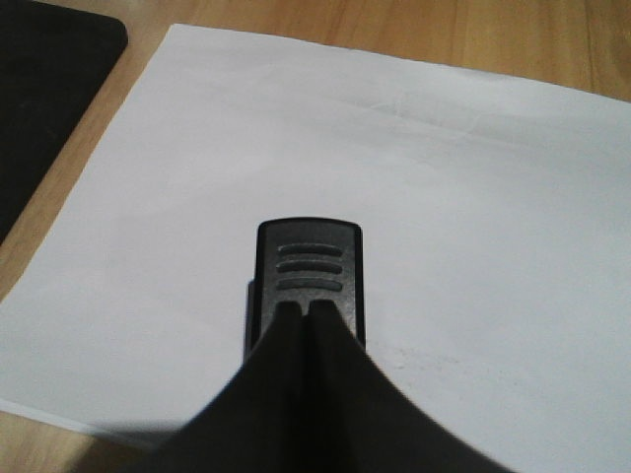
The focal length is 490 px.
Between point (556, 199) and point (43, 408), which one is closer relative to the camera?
point (43, 408)

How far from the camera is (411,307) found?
20.8 centimetres

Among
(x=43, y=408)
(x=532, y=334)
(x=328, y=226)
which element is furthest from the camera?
(x=532, y=334)

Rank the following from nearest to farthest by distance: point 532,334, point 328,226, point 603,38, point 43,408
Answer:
point 328,226 → point 43,408 → point 532,334 → point 603,38

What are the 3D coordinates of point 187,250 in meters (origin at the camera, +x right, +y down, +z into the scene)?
(-0.050, 0.014, 0.213)

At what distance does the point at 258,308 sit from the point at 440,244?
0.376 ft

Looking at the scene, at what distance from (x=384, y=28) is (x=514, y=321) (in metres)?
0.185

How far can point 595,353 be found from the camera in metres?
0.199

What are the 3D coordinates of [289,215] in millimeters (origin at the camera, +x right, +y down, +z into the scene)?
(-6, -1, 225)

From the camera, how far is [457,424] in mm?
185

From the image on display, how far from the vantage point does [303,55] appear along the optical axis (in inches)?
10.97

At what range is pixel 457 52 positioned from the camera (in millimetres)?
284

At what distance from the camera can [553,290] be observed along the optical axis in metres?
0.214

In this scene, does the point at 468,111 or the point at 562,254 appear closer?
the point at 562,254

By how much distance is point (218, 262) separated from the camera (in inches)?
8.30

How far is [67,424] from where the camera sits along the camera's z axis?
0.180 meters

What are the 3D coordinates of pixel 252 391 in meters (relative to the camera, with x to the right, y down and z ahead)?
(-0.008, 0.028, 0.077)

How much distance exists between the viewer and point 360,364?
0.086 meters

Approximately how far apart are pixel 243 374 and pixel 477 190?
7.41 inches

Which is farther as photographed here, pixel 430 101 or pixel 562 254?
pixel 430 101

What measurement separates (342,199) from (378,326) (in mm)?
63

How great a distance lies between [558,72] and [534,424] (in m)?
0.195

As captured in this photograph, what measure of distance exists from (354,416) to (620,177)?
9.34 inches
